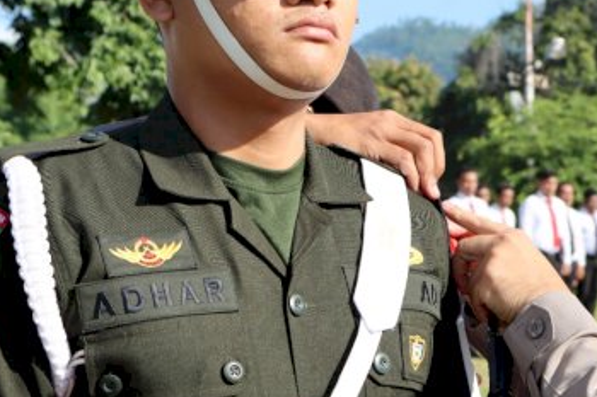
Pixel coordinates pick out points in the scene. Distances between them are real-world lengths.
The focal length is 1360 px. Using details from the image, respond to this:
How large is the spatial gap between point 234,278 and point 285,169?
27 centimetres

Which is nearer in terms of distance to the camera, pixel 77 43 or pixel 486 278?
pixel 486 278

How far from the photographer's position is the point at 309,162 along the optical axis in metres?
2.38

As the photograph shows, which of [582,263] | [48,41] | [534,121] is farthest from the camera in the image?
[534,121]

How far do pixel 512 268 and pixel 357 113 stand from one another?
1.73 ft

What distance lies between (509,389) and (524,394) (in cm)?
5

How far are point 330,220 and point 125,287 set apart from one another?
0.42 metres

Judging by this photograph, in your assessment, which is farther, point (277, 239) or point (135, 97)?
point (135, 97)

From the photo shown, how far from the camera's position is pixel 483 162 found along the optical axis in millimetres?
29284

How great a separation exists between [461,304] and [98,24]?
1866 cm

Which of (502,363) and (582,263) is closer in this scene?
(502,363)

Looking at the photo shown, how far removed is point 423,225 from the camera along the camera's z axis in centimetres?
243

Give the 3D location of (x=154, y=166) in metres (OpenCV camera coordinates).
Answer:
(-0.23, -0.05, 2.20)

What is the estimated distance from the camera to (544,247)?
55.8 feet

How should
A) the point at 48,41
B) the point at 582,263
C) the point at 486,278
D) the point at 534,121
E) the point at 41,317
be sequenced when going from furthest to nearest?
the point at 534,121, the point at 48,41, the point at 582,263, the point at 486,278, the point at 41,317

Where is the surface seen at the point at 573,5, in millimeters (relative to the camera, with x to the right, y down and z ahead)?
(10499, -7366, 51495)

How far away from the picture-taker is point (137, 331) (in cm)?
203

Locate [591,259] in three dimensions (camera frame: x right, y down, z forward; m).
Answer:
(3.89, 0.82, 17.94)

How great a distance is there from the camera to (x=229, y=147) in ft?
7.54

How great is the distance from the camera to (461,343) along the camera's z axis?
2454 mm

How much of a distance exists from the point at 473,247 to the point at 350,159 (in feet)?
0.91

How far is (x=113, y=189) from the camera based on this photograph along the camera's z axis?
2.16 meters

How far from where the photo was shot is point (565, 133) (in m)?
27.5
